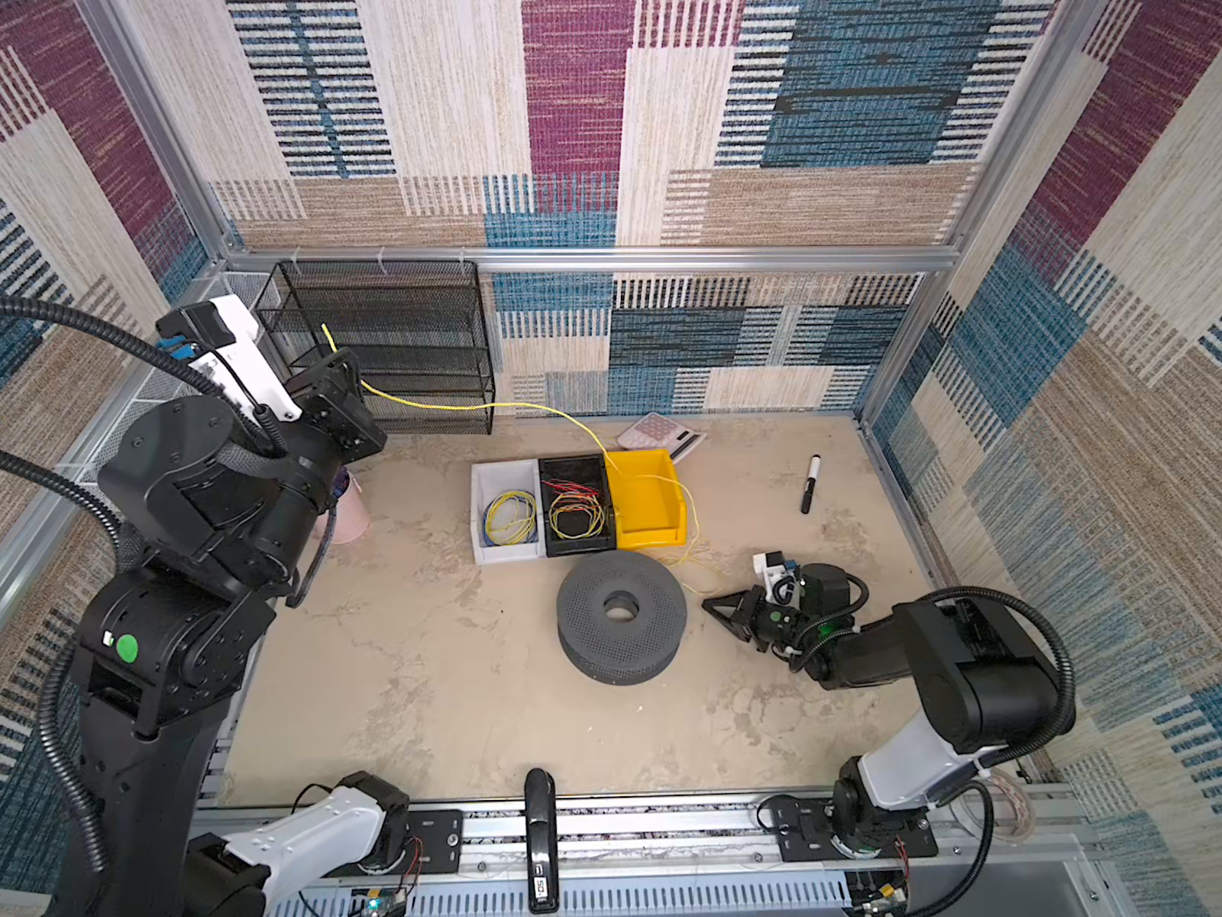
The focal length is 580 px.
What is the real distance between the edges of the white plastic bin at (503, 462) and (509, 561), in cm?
19.0
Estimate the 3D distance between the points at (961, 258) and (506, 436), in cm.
87.8
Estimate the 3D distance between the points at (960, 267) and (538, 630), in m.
0.939
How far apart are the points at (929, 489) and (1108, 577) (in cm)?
38.0
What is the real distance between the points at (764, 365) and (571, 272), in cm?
45.7
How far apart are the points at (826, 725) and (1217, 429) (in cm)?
55.9
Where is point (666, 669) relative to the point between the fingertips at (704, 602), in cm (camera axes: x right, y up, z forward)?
-6.8, -9.4, -4.0
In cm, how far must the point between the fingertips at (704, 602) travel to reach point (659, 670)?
13.1
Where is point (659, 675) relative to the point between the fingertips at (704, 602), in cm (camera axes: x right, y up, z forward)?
-7.9, -10.3, -4.3
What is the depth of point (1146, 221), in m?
0.666
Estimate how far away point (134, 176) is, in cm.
77.8
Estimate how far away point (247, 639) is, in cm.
34.3
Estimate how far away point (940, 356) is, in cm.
104.3
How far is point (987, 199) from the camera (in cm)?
90.0
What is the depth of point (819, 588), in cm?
77.0
